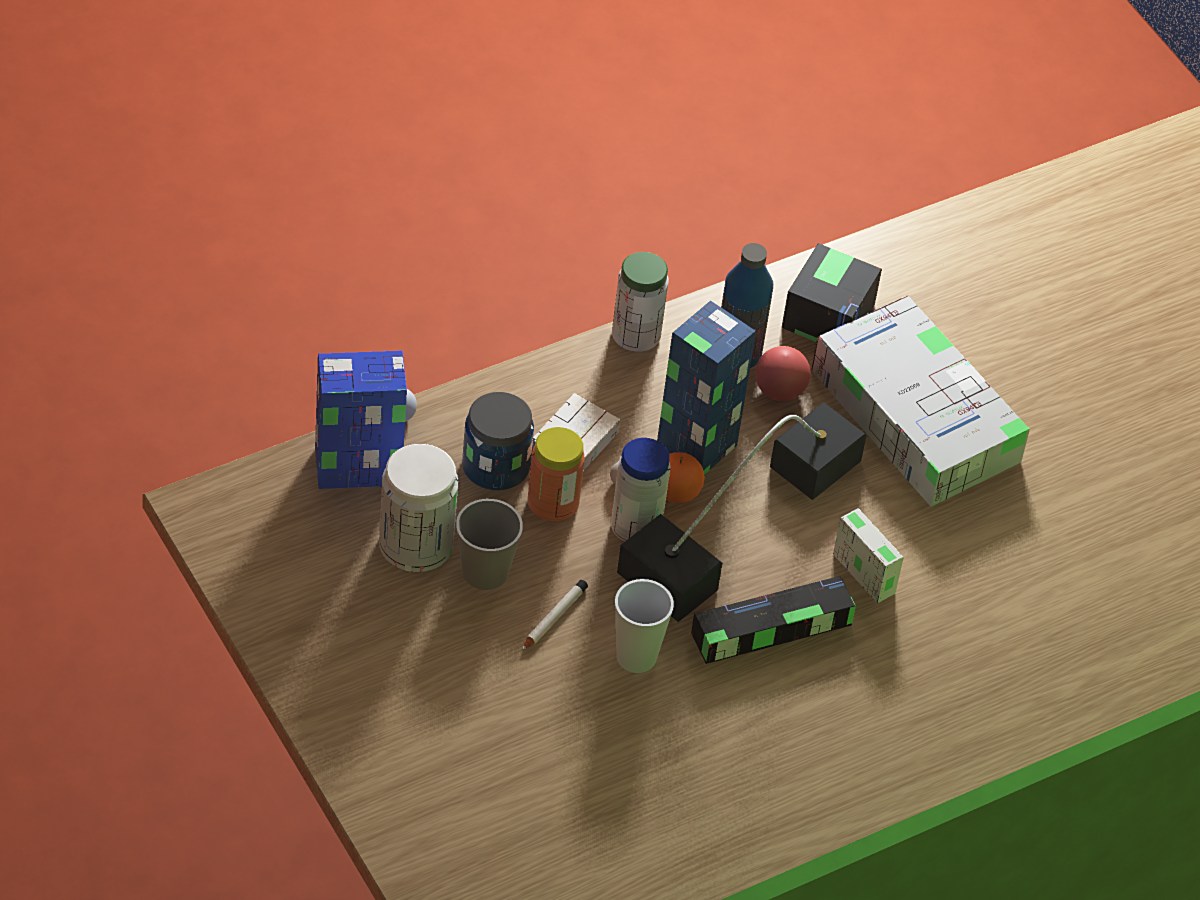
Q: Order the spot at (100, 617) and the jar @ (640, 486) by distance to the camera: which is closest?
A: the jar @ (640, 486)
Q: camera to the ball @ (782, 373) distance pls
(Unit: m)
A: 4.48 m
Q: How far does the box @ (829, 293) lie from the point of view of this shot? (Unit: m)
A: 4.56 m
Q: Check which of the spot at (128, 157) and the spot at (800, 680) is farther from the camera.
A: the spot at (128, 157)
